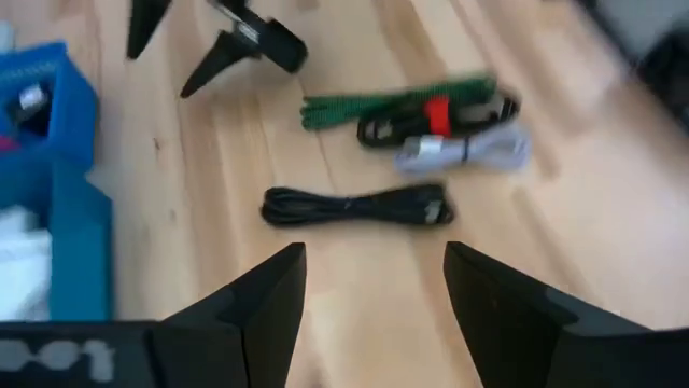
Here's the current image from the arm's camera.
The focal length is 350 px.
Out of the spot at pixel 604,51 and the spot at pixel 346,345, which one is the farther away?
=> spot at pixel 604,51
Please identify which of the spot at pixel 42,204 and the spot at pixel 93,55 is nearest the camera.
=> spot at pixel 42,204
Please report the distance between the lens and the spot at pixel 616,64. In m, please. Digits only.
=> 0.296
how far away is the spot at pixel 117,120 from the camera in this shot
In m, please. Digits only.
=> 0.338
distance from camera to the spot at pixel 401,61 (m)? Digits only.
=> 0.323
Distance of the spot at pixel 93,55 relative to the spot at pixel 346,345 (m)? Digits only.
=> 0.397
